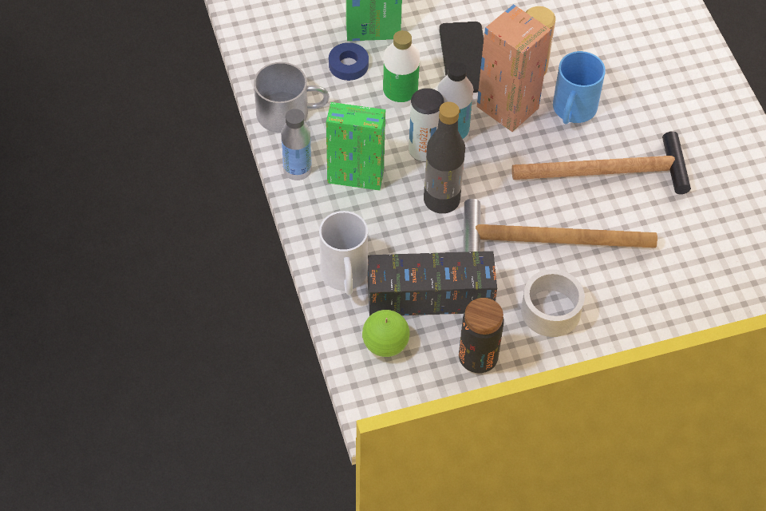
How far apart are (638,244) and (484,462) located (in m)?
0.467

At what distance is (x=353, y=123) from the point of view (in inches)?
95.26

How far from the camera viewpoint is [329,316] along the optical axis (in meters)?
2.417

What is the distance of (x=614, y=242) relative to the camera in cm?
248.0

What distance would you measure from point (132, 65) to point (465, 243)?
160.9 centimetres

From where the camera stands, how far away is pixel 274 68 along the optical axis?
2600 mm

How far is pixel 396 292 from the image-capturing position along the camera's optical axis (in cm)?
236.2

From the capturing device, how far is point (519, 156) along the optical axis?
2.594 metres

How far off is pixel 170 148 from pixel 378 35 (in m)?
1.096

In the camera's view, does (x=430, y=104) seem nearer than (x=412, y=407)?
No

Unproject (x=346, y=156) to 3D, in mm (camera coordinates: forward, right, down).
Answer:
(2486, -58, -158)

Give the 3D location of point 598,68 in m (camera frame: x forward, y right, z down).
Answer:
(2.603, 0.359, -0.312)

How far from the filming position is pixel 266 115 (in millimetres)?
2584

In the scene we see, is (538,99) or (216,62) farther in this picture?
(216,62)

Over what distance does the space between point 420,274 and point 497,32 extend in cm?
41.5

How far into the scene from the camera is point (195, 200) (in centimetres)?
360.7

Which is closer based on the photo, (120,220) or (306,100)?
(306,100)
